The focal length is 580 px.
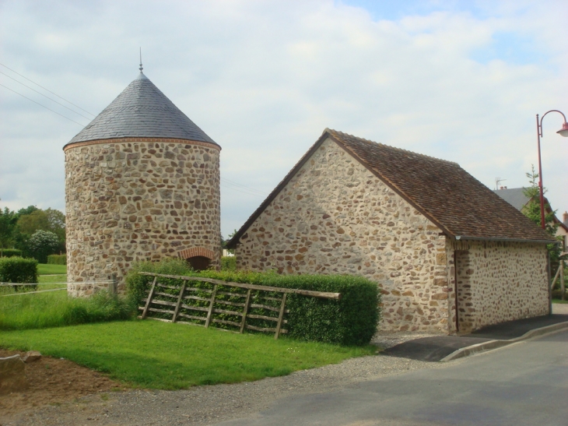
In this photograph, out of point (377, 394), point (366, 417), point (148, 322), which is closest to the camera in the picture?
point (366, 417)

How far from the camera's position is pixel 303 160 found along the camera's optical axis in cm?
1800

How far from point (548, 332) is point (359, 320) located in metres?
7.31

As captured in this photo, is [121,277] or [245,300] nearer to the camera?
[245,300]

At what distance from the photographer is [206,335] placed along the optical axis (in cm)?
1314

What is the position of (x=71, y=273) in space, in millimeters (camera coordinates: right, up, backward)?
(-6621, -1888, -17953)

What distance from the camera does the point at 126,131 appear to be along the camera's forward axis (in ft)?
57.4

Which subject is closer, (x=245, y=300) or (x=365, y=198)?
(x=245, y=300)

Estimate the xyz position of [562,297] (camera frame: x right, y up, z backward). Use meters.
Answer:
(14.34, -4.37, -29.75)

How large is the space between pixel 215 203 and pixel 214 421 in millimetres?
12242

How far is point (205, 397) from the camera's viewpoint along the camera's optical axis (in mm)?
8359

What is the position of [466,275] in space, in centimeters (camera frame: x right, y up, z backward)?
(506, -173, -1599)

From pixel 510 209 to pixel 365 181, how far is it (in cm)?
808

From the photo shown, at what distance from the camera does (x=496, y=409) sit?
25.1 ft

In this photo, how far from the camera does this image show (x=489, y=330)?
16.0m

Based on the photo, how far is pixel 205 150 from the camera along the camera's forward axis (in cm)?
1847

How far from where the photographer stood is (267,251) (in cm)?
1864

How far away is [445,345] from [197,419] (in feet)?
23.9

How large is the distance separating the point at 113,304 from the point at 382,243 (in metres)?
7.55

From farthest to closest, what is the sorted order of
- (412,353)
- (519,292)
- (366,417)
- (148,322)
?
(519,292)
(148,322)
(412,353)
(366,417)

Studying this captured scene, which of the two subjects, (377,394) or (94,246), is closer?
(377,394)

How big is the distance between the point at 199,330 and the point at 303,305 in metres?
2.69

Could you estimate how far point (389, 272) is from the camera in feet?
52.3
